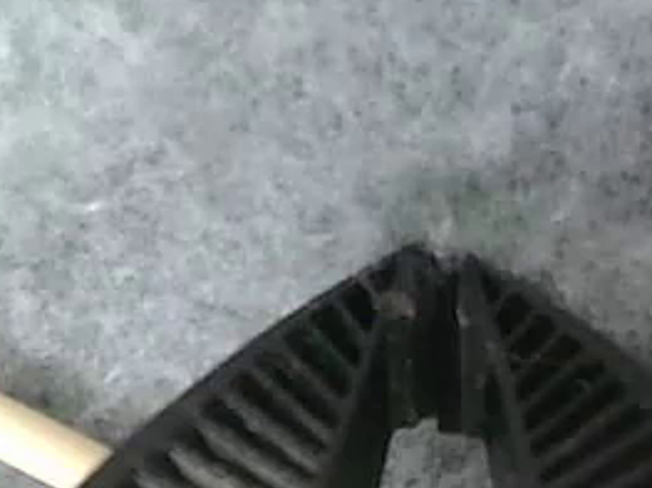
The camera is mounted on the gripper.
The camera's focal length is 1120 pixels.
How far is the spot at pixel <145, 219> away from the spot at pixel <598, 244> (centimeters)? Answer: 5.8 cm
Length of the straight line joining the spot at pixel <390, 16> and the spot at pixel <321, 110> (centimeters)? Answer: 1.5 cm
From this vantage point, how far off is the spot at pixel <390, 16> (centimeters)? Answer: 13.7 cm
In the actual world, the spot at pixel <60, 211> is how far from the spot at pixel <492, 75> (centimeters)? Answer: 5.8 cm
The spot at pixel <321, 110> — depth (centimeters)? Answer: 14.2 cm
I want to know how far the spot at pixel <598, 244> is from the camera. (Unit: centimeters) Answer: 13.9 cm
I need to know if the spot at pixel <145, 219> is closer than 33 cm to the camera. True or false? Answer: true
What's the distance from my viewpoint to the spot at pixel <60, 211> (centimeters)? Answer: 15.1 cm
